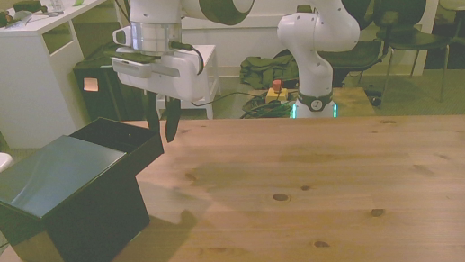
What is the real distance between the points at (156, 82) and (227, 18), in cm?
17.0
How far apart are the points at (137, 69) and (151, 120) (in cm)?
10.1
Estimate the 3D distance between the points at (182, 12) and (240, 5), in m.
0.117
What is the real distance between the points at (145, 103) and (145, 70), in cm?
6.8
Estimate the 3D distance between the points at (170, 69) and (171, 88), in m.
0.033
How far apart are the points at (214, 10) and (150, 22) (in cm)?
11.0
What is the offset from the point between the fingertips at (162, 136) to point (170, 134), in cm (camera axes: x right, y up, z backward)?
2.4, 0.3, 2.7
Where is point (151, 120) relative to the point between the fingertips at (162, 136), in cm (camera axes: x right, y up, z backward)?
-1.9, 3.2, 0.6
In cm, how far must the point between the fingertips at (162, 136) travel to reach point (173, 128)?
4.3
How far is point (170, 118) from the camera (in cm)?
65.3
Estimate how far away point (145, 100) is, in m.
0.675
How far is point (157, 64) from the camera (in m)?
0.620
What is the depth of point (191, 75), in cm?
58.4
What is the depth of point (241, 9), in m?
0.590
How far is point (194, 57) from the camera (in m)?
0.585
